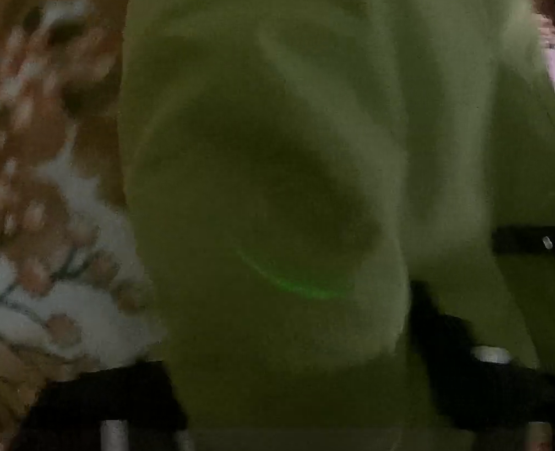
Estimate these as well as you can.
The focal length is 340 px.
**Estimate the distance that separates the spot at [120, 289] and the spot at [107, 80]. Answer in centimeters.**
8.4

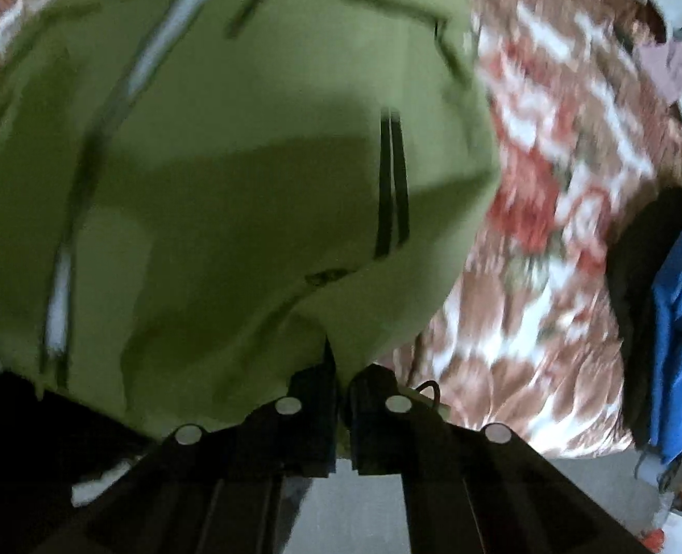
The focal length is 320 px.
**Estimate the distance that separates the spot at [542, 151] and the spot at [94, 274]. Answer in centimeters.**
47.1

